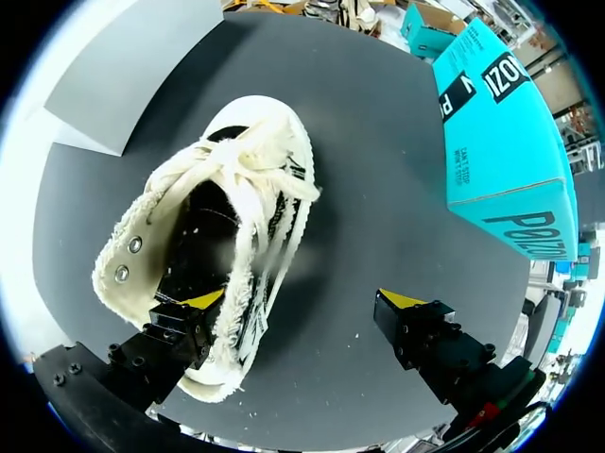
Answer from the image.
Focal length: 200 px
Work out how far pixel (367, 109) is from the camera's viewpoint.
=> Approx. 7.4 inches
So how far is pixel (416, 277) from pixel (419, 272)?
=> Approx. 0.3 inches
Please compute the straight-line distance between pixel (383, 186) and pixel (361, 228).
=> Approx. 1.9 inches
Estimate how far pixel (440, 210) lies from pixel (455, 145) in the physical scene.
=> Approx. 3.4 inches
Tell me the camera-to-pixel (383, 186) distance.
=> Approx. 7.2 inches
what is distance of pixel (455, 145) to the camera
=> Approx. 7.0 inches
